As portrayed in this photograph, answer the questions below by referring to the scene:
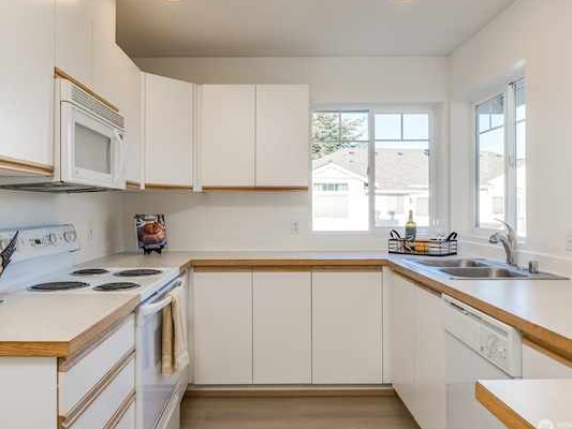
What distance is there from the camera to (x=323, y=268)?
257 cm

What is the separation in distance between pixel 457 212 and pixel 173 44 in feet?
7.97

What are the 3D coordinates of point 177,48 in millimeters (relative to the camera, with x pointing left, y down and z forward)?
(794, -1212, 2851)

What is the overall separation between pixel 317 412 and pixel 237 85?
2.22 meters

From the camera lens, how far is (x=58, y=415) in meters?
0.92

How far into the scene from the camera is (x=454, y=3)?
228cm

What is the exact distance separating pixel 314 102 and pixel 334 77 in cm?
24

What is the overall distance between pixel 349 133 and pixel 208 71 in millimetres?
1213

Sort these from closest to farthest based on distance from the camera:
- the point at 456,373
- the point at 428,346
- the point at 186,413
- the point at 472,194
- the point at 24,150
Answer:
the point at 24,150 → the point at 456,373 → the point at 428,346 → the point at 186,413 → the point at 472,194

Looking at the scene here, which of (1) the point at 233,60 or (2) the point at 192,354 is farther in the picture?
(1) the point at 233,60

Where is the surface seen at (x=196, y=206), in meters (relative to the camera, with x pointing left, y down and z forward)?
(0.70, -0.06, 3.03)

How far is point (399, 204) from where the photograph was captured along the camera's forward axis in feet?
10.5

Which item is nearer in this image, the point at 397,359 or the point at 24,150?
the point at 24,150

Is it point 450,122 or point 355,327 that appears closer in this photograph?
point 355,327

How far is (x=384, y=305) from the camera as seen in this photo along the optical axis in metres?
2.57

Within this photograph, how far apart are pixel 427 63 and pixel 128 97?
2.23 metres

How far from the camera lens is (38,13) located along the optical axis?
134 centimetres

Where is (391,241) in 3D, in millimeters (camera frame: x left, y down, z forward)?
(-800, 209, 3018)

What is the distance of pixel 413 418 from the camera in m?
2.20

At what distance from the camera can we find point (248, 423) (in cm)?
228

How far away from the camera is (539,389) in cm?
70

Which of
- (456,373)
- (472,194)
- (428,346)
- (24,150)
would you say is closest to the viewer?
(24,150)

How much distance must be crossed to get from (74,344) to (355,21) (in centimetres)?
237
